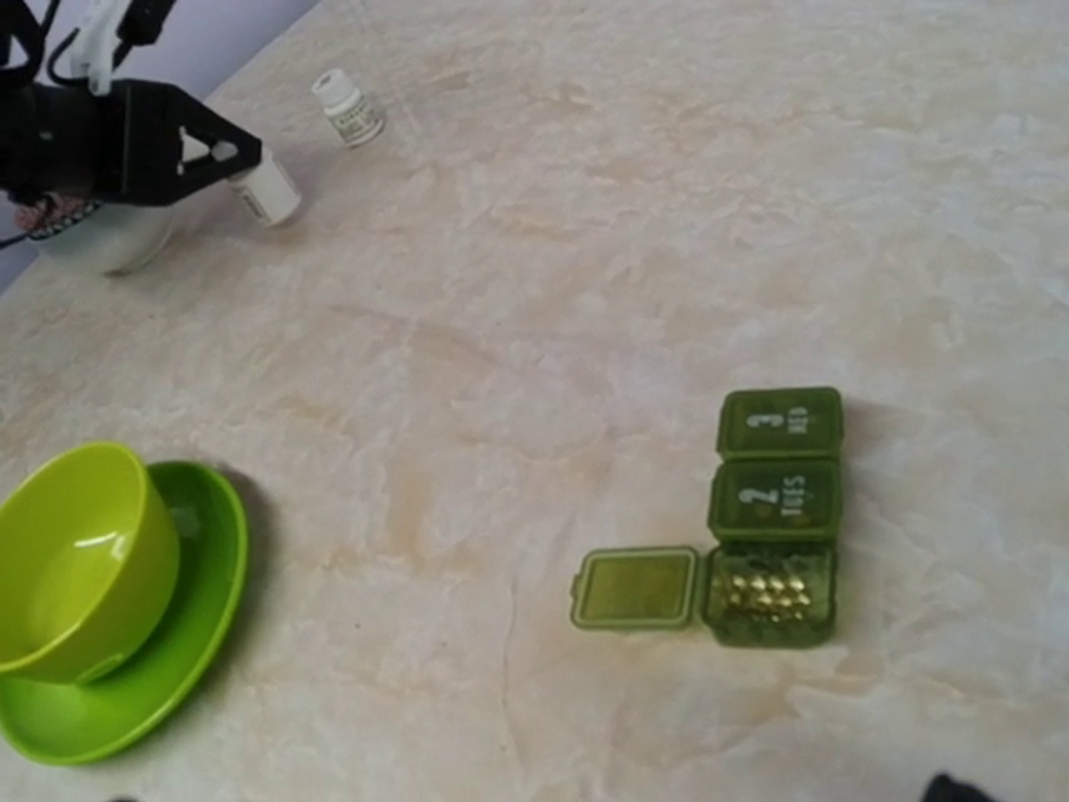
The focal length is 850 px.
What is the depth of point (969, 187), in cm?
34.7
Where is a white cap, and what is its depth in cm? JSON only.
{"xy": [331, 87], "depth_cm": 54.5}
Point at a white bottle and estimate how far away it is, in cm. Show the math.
Position in the image: (354, 117)
Edge pixels: (324, 73), (370, 139)
Size in the image = √((370 - 324)² + (139 - 73)²) = 80 px
Physical size ≈ 5.5 cm
Distance = focal length × physical size / size in the image = 850 × 5.5 / 80 = 58.4 cm
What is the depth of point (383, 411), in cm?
38.9
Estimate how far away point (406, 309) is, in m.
0.433
